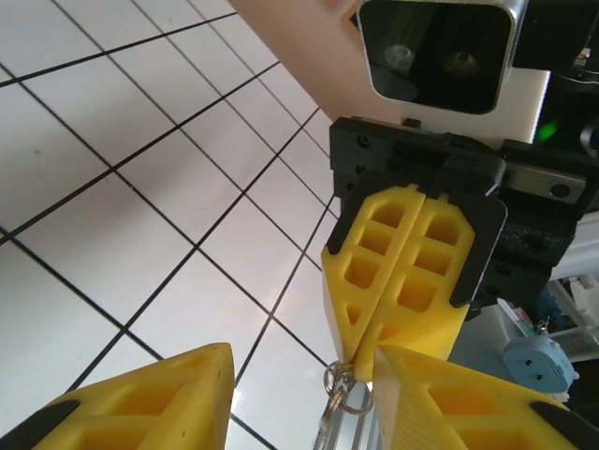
Compare the surface at (x=143, y=98) with the surface at (x=397, y=427): which one is closer to the camera? Tell me briefly.
Pretty sure it's the surface at (x=397, y=427).
Can you tell how far the surface at (x=142, y=128) is from the camera, in cm? Tell me briefly.
I'd estimate 37 cm.
Could you estimate how far the surface at (x=95, y=28) is from the camera, in cm? Tell me briefly.
Around 38 cm.
Kindly provide the distance between the surface at (x=308, y=152) and the surface at (x=397, y=427). Answer in cm. Tell me briefly.
50 cm
Please compute the straight-line distance between the surface at (x=143, y=98) and the surface at (x=548, y=166). Answer in cm. Tell me briefly.
It's about 37 cm.
Compared with the surface at (x=548, y=166), is the surface at (x=308, y=152) farther from the camera?
yep
What's the z-distance of the surface at (x=264, y=57) from the camera, in cm? Tell me briefly.
Approximately 59 cm.
